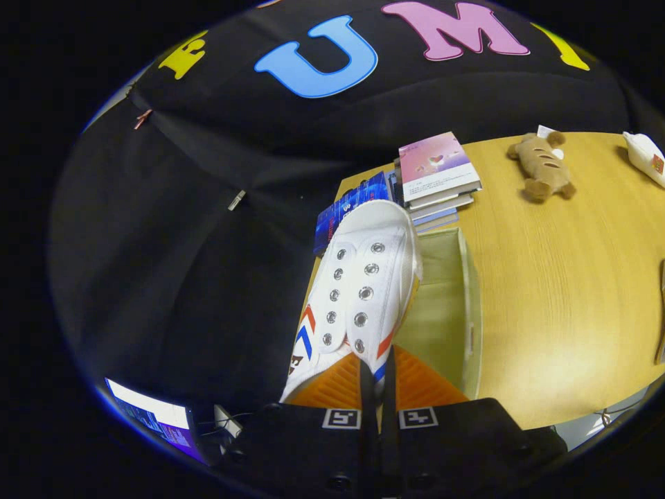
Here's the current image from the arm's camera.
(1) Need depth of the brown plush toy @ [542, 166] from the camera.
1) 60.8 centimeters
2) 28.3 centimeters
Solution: 2
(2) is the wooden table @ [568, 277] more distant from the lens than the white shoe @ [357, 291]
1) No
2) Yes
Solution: 2
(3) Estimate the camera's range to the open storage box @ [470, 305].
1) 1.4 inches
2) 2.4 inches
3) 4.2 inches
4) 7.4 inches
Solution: 4
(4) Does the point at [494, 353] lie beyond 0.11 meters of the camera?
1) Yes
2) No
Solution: 1
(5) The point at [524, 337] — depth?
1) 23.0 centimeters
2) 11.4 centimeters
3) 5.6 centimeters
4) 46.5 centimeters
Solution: 1
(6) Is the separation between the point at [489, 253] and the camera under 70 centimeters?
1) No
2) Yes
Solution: 2
